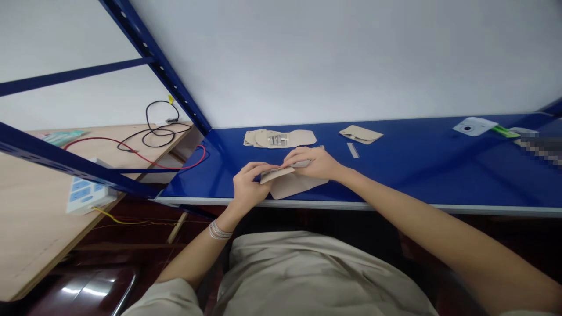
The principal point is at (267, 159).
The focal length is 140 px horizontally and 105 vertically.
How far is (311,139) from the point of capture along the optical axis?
447 mm

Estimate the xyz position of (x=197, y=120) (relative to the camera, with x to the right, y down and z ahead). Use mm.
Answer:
(-269, -201, 535)

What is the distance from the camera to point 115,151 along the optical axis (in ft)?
1.496

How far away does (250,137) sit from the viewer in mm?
465

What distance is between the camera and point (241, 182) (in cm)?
25.5

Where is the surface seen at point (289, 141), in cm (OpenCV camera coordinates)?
(7.2, -8.0, 45.2)

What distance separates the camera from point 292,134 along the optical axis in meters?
0.479

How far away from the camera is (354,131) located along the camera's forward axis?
440mm

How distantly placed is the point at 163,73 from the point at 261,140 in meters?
0.374

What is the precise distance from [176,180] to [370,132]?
628mm

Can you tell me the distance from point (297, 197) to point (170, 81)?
567mm

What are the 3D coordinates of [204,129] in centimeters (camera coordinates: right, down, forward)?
(-25.4, -16.5, 56.4)

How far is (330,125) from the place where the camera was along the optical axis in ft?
1.594

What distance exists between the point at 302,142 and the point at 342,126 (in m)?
0.166

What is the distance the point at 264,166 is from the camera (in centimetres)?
28.0

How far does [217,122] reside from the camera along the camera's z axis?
0.559m
